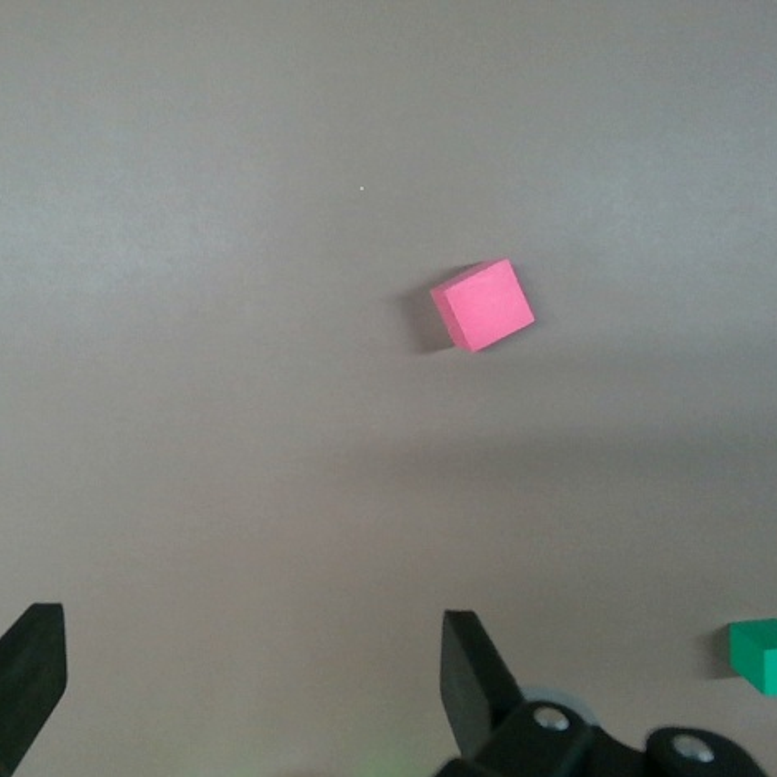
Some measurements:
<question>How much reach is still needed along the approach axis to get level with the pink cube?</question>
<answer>~15.2 in</answer>
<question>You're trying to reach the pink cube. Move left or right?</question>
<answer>right</answer>
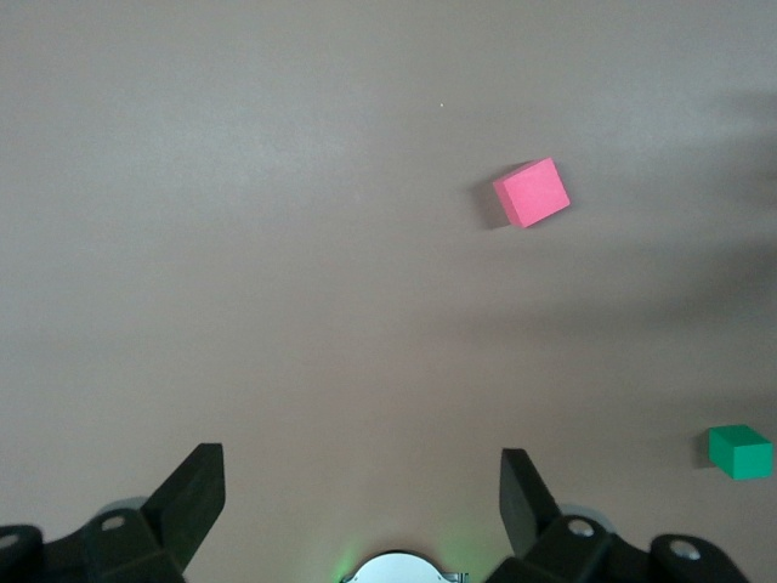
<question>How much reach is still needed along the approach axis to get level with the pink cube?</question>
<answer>~15.0 in</answer>
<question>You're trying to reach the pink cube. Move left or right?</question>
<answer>right</answer>
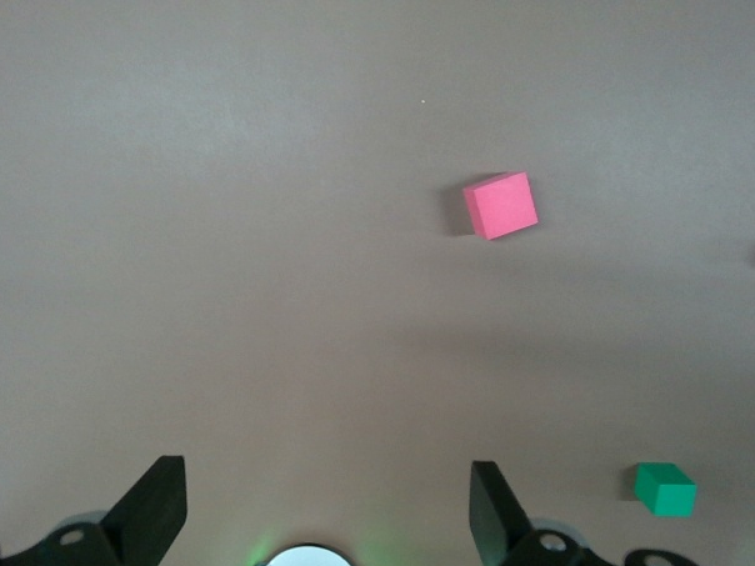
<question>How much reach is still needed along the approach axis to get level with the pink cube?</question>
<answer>~15.2 in</answer>
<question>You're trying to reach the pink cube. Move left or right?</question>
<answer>right</answer>
